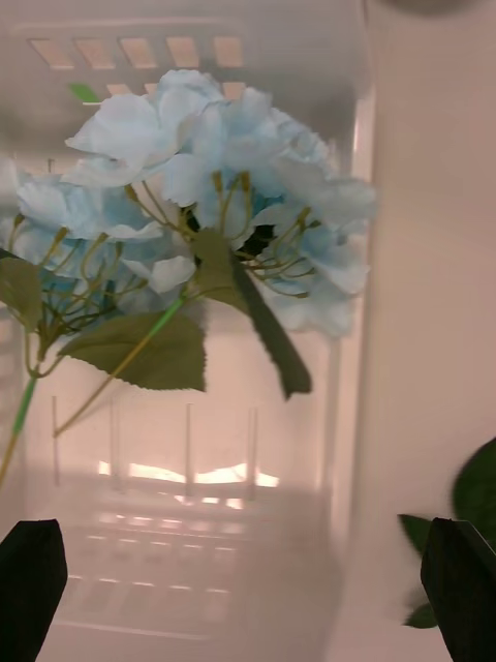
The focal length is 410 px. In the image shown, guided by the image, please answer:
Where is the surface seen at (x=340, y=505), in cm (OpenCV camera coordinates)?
(6.5, 12.0, 27.8)

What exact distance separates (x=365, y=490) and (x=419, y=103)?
286mm

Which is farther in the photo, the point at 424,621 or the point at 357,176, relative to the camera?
the point at 424,621

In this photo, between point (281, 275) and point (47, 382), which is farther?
point (47, 382)

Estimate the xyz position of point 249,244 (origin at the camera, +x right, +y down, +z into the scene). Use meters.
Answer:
(0.002, -0.053, 0.247)

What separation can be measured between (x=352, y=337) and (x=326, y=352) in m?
0.03

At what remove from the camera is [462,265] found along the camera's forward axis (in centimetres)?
28.9

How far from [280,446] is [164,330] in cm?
12.4

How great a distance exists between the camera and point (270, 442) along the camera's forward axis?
12.22 inches

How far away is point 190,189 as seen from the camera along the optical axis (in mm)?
217

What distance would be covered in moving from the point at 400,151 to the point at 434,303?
111 mm

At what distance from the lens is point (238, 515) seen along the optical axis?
316 mm

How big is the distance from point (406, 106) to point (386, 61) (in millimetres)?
33

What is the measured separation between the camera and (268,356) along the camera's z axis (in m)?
0.30

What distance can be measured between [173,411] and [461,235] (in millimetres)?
247

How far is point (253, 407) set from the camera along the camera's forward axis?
30.8cm

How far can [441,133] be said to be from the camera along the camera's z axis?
28.1cm

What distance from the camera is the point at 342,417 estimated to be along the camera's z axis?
0.922 feet

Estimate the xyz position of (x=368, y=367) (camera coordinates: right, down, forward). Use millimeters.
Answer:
(92, 27, 303)

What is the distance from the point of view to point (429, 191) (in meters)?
0.29
